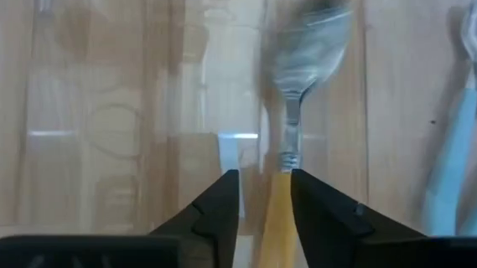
Prompt: Euclidean distance, fingertips → the light-blue handle at (442, 198)?
Response: Something like 11.2 cm.

